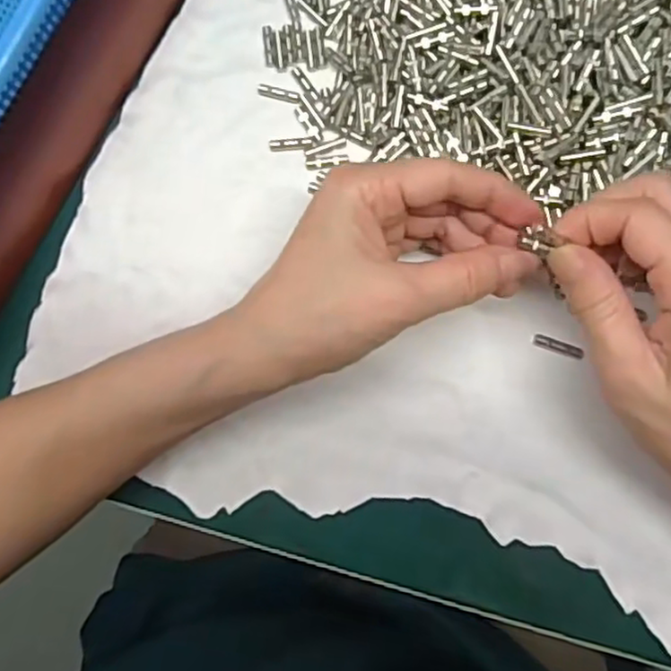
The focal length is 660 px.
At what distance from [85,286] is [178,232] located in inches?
1.96

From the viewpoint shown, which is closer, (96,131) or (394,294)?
(394,294)

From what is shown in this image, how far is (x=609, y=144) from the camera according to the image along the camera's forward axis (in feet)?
0.943

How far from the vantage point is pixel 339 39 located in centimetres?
29.9

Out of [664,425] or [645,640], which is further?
[645,640]

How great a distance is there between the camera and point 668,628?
30.0cm

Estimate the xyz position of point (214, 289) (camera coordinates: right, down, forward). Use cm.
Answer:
(-5.6, -2.3, 30.2)

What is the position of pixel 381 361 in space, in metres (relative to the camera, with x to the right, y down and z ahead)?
(0.019, 0.009, 0.299)

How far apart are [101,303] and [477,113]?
19.3 cm

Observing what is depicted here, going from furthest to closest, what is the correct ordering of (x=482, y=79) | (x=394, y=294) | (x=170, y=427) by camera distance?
(x=482, y=79)
(x=170, y=427)
(x=394, y=294)

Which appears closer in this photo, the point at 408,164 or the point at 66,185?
the point at 408,164

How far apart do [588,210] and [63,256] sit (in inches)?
9.05

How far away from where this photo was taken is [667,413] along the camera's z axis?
0.237 m

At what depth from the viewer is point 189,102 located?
0.995 feet

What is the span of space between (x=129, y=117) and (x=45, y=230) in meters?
0.068

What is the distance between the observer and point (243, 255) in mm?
302

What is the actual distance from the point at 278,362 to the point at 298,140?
0.123 meters

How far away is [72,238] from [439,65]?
7.51 inches

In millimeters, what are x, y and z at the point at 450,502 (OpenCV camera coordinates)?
(47, 66, 302)

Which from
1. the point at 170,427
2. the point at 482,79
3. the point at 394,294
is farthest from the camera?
the point at 482,79

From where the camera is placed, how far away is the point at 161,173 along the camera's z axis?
0.305 m

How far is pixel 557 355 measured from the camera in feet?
0.979

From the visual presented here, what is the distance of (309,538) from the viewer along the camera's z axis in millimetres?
305
